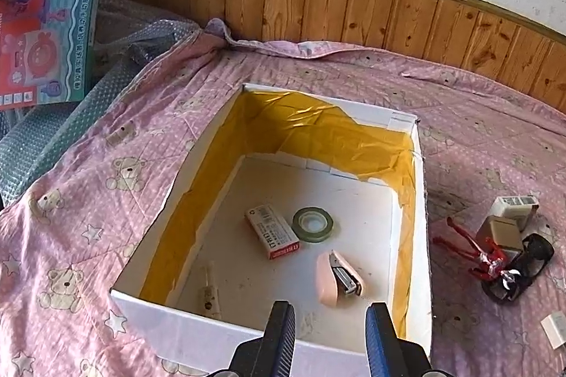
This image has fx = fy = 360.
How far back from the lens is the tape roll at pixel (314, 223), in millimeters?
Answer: 429 mm
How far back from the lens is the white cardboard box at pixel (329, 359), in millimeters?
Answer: 219 mm
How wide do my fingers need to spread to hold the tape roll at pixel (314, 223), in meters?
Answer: 0.050 m
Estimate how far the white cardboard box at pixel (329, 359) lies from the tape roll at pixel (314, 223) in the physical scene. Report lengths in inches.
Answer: 9.0 in
